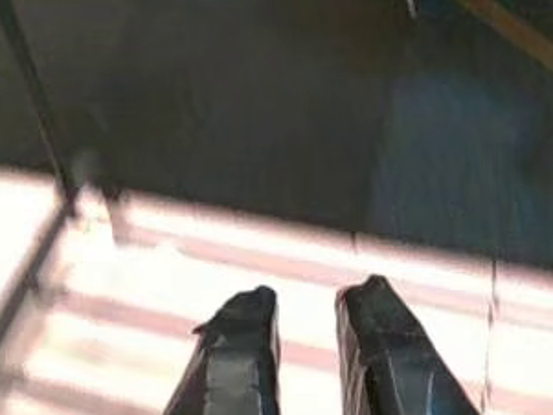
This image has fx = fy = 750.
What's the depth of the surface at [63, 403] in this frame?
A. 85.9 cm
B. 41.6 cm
A
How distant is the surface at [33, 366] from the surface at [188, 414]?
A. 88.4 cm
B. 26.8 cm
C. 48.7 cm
A
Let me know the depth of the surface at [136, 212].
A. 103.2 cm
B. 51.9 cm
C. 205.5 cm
A
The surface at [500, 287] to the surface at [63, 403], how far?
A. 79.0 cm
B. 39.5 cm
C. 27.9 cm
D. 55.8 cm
D
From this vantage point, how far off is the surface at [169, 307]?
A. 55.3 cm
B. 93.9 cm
B
